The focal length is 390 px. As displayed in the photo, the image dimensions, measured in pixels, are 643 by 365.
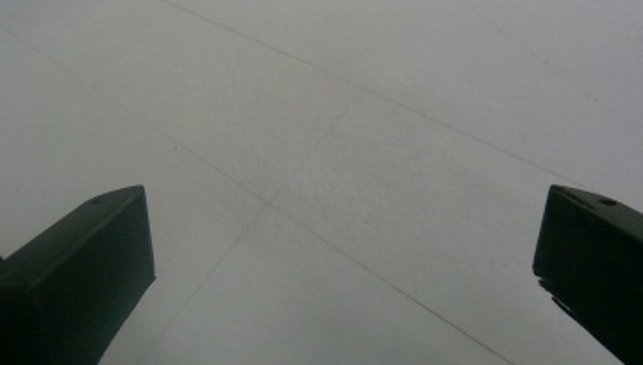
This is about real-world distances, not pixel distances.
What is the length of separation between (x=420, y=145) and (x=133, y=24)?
0.787 ft

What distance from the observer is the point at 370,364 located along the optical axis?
165mm

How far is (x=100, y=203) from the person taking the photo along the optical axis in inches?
3.17

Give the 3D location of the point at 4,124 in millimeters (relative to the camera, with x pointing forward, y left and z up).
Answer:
(258, 220, 40)

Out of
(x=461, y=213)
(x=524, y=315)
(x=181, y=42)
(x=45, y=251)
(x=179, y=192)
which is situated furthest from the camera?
(x=181, y=42)

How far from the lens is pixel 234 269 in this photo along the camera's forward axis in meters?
0.19

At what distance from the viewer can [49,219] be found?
21.7 cm

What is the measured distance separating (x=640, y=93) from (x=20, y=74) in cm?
40.5

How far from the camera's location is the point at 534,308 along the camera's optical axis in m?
0.17

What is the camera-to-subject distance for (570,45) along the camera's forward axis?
233 mm

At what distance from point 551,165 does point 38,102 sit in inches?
12.79

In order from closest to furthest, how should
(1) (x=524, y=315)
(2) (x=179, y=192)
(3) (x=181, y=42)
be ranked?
(1) (x=524, y=315)
(2) (x=179, y=192)
(3) (x=181, y=42)

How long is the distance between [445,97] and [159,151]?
0.17m

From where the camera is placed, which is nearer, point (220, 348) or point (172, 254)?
point (220, 348)

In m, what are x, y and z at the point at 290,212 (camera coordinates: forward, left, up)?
(0.201, 0.016, -0.015)

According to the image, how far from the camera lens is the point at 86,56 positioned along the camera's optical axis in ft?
0.92

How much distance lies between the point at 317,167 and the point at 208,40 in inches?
5.40

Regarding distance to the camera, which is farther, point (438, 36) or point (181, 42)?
point (181, 42)

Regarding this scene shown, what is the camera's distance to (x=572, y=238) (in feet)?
0.27

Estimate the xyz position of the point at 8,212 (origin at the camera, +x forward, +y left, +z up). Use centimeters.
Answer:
(22.3, 18.7, -1.8)

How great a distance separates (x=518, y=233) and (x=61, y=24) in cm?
36.1

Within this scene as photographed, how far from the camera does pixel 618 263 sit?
0.241 feet
